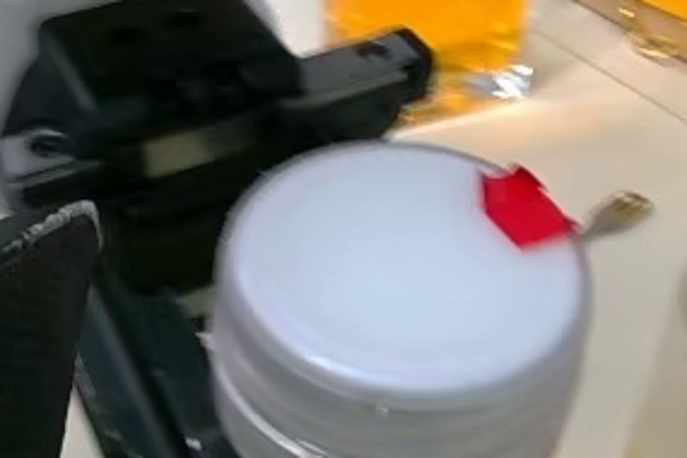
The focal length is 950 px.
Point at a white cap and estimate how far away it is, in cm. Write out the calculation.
Position in the image: (396, 350)
Opposite edges: (215, 313), (580, 365)
Apparent span = sqrt((580 - 215)^2 + (365 - 313)^2) = 369 px
Actual span ≈ 3.5 cm
Depth = focal length * actual span / apparent span = 950 * 3.5 / 369 = 9.0 cm
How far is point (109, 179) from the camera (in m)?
0.141
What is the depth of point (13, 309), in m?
0.077
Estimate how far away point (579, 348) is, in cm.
9.1
